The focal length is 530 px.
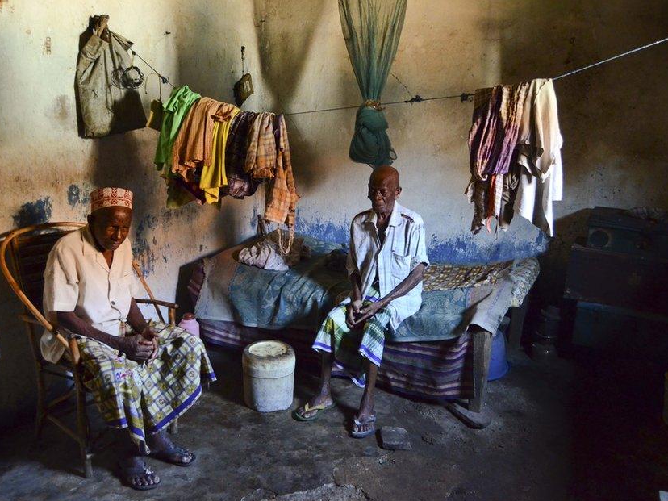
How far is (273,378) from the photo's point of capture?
137 inches

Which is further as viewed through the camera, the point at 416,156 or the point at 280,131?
the point at 416,156

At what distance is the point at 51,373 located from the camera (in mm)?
2988

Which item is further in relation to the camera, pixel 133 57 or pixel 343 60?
pixel 343 60

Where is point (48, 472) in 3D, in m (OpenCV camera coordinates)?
(-1.56, 1.21, 2.83)

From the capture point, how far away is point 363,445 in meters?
3.25

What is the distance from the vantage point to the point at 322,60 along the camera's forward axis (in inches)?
206

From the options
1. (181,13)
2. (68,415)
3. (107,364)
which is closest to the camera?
(107,364)

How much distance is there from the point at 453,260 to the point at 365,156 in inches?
63.8

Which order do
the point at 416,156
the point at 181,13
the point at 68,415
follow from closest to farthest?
the point at 68,415 < the point at 181,13 < the point at 416,156

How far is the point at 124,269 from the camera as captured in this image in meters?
3.01

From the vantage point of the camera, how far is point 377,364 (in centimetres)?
341

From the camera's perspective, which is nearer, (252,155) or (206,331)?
(252,155)

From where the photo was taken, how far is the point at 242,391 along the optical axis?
3847 millimetres

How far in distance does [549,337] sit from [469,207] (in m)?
1.33

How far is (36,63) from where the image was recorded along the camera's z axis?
3024mm

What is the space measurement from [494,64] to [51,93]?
11.6ft

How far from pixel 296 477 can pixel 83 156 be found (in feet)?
7.95

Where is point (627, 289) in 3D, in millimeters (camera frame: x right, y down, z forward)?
(2204, 291, 4073)

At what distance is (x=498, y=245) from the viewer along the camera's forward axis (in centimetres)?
492

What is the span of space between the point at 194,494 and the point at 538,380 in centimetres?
271

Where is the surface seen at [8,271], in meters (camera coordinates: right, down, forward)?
(-1.72, 0.11, 2.71)

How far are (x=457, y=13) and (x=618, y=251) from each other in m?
2.43
